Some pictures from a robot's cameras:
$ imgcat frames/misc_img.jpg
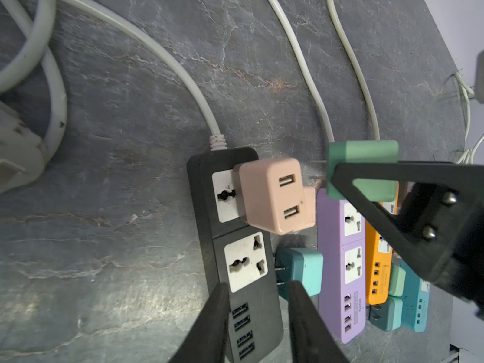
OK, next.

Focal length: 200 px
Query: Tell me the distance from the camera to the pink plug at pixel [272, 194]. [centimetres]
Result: Looks like 11.2 centimetres.
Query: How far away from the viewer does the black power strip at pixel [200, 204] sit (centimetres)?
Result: Close to 15.0 centimetres.
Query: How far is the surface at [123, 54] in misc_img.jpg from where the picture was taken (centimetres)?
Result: Roughly 14.4 centimetres from the viewpoint.
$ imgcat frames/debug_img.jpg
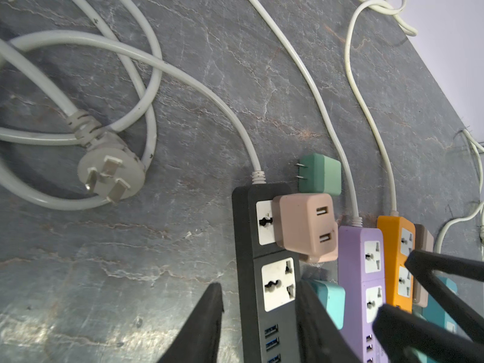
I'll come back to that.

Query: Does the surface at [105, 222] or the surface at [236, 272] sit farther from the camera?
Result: the surface at [236, 272]
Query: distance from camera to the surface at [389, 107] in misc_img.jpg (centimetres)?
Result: About 32.7 centimetres from the camera.
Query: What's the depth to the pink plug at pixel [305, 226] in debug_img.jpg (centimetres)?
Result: Roughly 14.1 centimetres.
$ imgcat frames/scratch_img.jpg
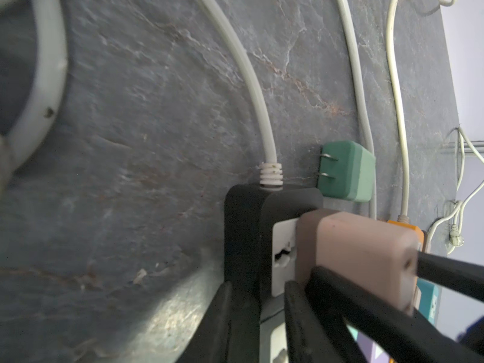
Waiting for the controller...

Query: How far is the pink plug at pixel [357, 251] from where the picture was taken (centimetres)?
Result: It's about 7.8 centimetres away.
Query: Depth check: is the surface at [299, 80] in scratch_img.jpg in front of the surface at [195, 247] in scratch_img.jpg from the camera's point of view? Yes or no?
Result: no
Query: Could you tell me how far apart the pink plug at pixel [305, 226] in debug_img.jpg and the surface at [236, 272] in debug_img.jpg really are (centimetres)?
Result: About 8.3 centimetres apart.
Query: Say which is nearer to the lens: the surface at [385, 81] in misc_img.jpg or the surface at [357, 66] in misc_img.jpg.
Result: The surface at [357, 66] in misc_img.jpg.
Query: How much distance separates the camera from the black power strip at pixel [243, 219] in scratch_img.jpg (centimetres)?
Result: Approximately 10.0 centimetres.
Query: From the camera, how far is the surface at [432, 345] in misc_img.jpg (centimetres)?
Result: Estimated at 43.1 centimetres.
